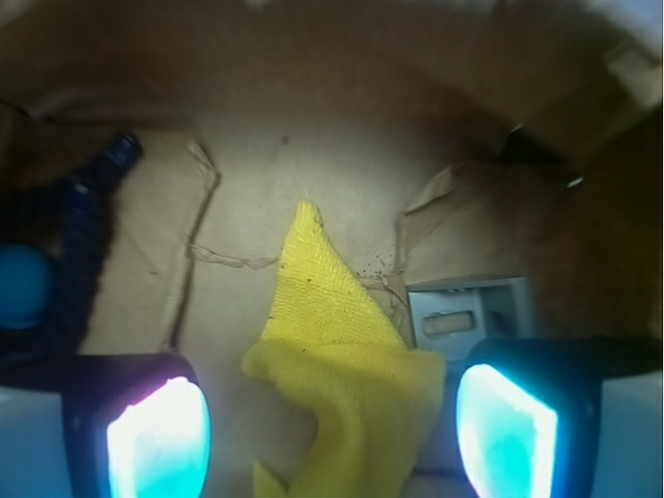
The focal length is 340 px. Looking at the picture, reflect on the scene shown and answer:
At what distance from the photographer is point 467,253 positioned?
0.514ft

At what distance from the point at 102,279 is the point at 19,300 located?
3.7 centimetres

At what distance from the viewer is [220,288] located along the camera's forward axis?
0.168m

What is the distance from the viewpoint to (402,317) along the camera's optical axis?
0.155 m

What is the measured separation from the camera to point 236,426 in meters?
0.160

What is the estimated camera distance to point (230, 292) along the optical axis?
16.7cm

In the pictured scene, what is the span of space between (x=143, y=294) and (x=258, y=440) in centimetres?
9.0

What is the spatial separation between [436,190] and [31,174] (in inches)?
8.01

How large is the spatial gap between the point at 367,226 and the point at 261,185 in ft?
0.183

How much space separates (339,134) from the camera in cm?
16.1

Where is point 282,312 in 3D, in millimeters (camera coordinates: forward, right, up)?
(158, -15, -27)

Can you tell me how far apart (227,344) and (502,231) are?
139mm

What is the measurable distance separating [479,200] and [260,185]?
105mm

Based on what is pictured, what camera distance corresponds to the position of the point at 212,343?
165 millimetres

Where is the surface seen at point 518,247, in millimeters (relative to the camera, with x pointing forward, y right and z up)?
(151, 91, 3)

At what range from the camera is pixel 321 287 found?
0.504 ft

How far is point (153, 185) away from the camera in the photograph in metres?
0.172

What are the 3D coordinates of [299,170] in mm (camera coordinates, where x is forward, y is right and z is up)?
(167, -8, 41)
